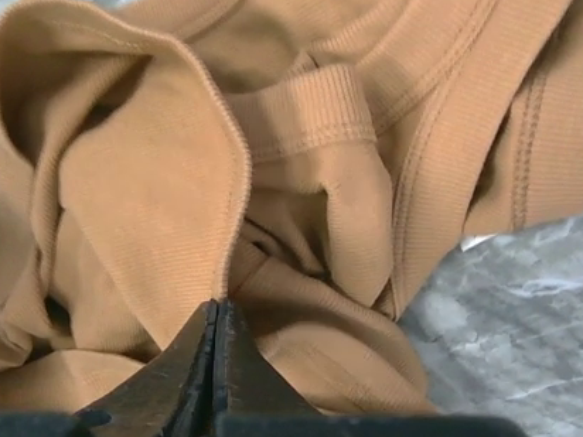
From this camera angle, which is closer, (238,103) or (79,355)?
(238,103)

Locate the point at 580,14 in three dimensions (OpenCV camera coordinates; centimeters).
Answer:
(8.3, -5.8, 16.9)

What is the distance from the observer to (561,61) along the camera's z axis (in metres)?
0.168

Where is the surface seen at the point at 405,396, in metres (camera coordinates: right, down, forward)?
(0.036, 0.057, 0.180)

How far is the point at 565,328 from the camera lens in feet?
0.652

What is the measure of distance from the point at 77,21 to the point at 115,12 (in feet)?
0.096

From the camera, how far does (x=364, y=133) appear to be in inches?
6.72

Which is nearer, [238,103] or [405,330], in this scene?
[238,103]

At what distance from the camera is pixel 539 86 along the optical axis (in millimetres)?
167

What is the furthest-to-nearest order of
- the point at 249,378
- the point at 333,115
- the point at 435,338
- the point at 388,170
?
the point at 435,338 > the point at 388,170 > the point at 333,115 > the point at 249,378

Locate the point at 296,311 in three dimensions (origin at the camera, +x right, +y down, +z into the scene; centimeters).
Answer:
(0.1, 3.2, 18.7)

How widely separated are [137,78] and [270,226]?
73mm

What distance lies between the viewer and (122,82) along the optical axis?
202 mm

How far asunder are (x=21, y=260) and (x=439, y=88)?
17.9 cm

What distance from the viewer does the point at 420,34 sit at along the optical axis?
6.93 inches

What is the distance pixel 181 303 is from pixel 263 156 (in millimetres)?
57

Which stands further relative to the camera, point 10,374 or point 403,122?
point 10,374

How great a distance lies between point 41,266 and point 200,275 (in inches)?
3.30

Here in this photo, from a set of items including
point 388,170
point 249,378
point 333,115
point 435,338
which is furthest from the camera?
point 435,338

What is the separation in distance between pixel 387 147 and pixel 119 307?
0.116 meters

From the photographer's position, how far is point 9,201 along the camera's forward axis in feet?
0.728

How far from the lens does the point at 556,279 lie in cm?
19.6

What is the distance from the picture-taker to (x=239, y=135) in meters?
0.164
